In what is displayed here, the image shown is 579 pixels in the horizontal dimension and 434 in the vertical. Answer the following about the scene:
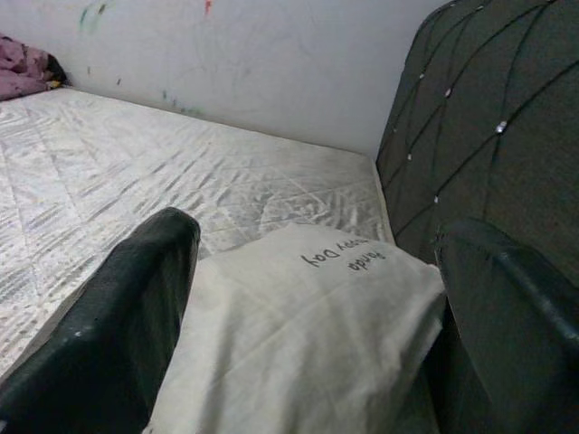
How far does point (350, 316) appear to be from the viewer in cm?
41.2

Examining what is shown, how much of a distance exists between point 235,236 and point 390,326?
431 mm

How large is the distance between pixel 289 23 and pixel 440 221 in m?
0.897

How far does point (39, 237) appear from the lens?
2.189 feet

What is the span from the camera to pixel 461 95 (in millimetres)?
658

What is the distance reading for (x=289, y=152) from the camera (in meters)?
1.247

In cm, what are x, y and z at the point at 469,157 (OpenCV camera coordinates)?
(28.0, -8.7, 57.2)

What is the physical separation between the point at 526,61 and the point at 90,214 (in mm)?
790

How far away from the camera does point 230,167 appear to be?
1068 mm

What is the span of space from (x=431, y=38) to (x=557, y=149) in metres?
0.693

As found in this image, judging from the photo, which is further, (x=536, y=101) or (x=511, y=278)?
(x=536, y=101)

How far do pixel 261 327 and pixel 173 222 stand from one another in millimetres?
301

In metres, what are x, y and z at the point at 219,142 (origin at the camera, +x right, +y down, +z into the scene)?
(-0.229, -0.235, 1.217)

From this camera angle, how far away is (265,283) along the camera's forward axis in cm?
42.6

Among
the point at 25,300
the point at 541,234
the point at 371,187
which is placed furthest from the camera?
the point at 371,187

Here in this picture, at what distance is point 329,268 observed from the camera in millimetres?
471

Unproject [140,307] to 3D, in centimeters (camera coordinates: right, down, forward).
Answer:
(-2.6, 1.6, 6.5)

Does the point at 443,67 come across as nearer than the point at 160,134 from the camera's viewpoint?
Yes

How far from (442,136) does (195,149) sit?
0.720m

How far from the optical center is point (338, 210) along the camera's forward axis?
96.3 centimetres

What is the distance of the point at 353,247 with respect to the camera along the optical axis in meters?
0.542

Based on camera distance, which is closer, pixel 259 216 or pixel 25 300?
pixel 25 300

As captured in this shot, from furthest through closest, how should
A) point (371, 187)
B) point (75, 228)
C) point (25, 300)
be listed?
1. point (371, 187)
2. point (75, 228)
3. point (25, 300)
